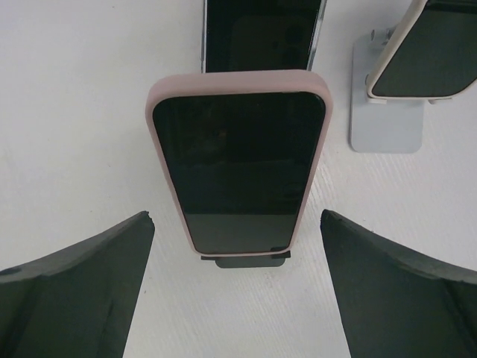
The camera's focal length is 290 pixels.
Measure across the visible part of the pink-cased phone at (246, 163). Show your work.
Real span ≈ 7.3 cm
Edges: (161, 167), (317, 161)
Apparent span = √((317 - 161)² + (167 - 161)²) = 156 px
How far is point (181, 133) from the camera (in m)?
0.119
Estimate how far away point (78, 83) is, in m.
0.294
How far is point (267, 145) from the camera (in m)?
0.129
